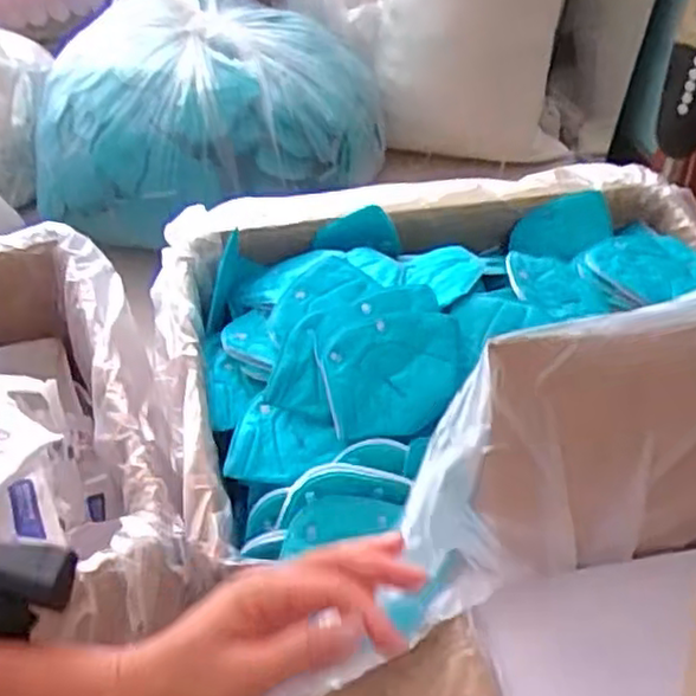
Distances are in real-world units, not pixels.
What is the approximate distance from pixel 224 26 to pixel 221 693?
1428 mm

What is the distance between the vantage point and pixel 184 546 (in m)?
0.597

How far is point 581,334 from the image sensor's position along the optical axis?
1.544ft

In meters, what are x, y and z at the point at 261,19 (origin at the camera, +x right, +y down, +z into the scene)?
(-0.179, -0.675, 1.644)

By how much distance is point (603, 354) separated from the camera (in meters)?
0.476

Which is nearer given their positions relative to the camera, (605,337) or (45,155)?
(605,337)

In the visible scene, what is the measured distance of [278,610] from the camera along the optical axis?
0.362 meters

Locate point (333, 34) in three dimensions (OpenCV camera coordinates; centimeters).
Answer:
(-3.3, -69.3, 177.4)

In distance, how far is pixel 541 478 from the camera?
0.520 meters

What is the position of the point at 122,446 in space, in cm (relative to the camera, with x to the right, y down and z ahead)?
(-18.5, 8.1, 66.1)

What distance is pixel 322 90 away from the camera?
1614 mm

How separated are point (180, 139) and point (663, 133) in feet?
2.908

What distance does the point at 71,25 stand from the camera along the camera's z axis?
1717 mm

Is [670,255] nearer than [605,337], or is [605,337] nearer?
[605,337]

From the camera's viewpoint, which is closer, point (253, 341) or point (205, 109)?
point (253, 341)

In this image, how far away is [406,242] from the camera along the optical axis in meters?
0.939

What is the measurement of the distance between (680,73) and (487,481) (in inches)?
29.45

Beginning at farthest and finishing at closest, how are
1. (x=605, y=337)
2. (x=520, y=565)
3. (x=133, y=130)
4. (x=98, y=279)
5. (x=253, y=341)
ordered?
(x=133, y=130) → (x=98, y=279) → (x=253, y=341) → (x=520, y=565) → (x=605, y=337)

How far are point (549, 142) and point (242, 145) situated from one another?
883 millimetres

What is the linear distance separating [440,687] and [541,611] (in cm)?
10.9

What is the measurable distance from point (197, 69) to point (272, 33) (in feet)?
0.649

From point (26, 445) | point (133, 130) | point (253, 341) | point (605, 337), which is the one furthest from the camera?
point (133, 130)

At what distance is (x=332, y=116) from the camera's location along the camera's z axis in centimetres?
161.7
